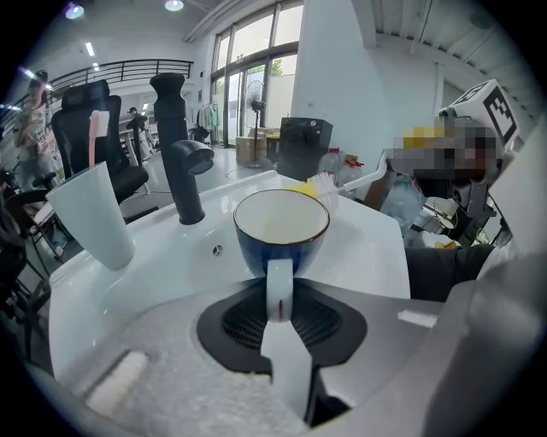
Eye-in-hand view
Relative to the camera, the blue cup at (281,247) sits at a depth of 8.8 cm.
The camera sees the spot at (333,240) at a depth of 21.1 cm.
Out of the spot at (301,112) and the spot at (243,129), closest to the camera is the spot at (301,112).
